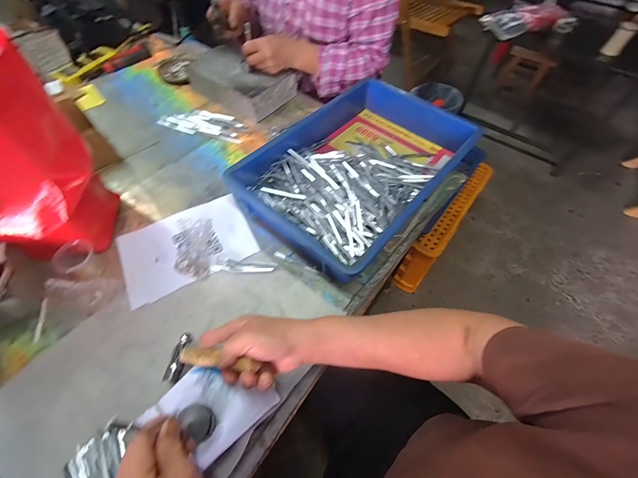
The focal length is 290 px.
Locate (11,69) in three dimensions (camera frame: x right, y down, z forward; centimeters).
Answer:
(-33.0, -18.2, 30.8)

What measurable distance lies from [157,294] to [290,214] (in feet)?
0.80

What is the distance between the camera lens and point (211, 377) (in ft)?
1.13

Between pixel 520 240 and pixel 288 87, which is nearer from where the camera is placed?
pixel 288 87

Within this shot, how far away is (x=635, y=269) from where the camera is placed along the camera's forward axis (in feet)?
3.35

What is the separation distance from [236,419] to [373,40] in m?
0.77

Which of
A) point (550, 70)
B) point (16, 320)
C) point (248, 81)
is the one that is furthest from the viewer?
point (550, 70)

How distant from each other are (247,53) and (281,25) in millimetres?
160

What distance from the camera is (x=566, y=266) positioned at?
1049 millimetres

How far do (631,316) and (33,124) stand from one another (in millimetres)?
1514

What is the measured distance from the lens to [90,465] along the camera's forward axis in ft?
1.05

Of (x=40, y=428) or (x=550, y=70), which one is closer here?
(x=40, y=428)

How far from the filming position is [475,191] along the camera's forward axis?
3.091ft

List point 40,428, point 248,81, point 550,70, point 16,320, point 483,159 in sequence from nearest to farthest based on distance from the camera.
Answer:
point 40,428
point 16,320
point 248,81
point 483,159
point 550,70

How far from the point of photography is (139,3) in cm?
143.7

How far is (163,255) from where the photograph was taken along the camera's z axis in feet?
1.57

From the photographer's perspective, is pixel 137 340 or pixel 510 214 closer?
pixel 137 340

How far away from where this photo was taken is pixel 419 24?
146.3cm

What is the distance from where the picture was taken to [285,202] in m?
0.51

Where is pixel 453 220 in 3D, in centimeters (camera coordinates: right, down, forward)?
(41.4, -5.8, 88.6)

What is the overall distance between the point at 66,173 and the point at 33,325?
0.728 ft

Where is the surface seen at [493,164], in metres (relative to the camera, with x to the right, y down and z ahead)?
(0.833, -0.354, 1.369)

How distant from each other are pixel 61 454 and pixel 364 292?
1.416 feet
